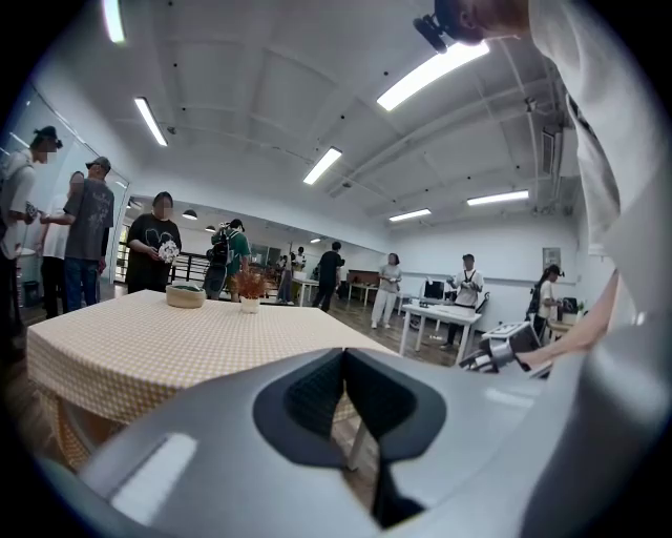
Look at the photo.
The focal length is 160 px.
<question>Estimate depth: the spot at <293, 137>. Reply in plain English.</question>
<answer>About 2.47 m from the camera.</answer>
<question>Estimate depth: the spot at <297, 219>. Reply in plain English.</question>
<answer>About 3.84 m from the camera.</answer>
<question>Estimate depth: the spot at <348, 187>. Reply in plain English.</question>
<answer>About 2.88 m from the camera.</answer>
